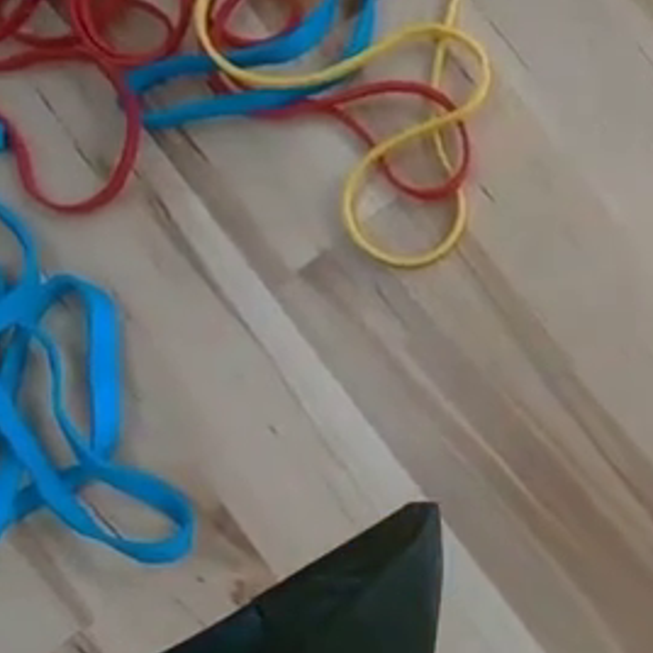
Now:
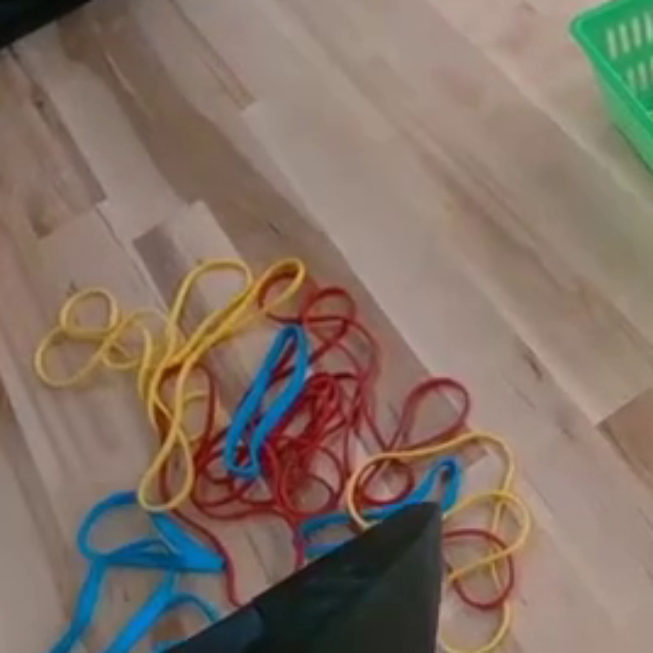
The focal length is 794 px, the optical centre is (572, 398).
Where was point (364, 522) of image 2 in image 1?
[238, 72]
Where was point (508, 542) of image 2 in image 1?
[457, 101]
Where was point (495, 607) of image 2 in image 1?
[444, 197]
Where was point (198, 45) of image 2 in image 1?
out of view
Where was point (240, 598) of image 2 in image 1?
[43, 188]
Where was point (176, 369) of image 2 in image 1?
out of view
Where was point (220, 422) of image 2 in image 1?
out of view
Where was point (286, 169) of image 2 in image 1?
out of view
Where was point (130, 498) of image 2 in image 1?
out of view
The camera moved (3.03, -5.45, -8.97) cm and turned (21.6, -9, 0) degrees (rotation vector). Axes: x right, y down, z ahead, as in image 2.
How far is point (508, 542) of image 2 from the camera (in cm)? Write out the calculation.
Match in image 1: (457, 101)
Lens distortion: small
Corrected for the turn = (457, 101) rotated by (-21.6, 9, 0) degrees = (587, 415)
Parallax in y = 415 - 542 = -127 px
Pixels from centre = 415 - 398 = 17 px
Depth = (focal length * move down - pixels from centre * move ahead) / parallax = (794 * (-5.45) - 17 * (-8.97)) / (-127) = (-4327.3 - (-152.49)) / (-127) = -4174.81 / (-127) = 32.9 cm
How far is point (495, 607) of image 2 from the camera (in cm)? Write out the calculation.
Match in image 1: (444, 197)
Lens distortion: small
Corrected for the turn = (444, 197) rotated by (-21.6, 9, 0) degrees = (573, 502)
Parallax in y = 502 - 607 = -105 px
Pixels from centre = 502 - 398 = 104 px
Depth = (focal length * move down - pixels from centre * move ahead) / parallax = (794 * (-5.45) - 104 * (-8.97)) / (-105) = (-4327.3 - (-932.88)) / (-105) = -3394.42 / (-105) = 32.3 cm
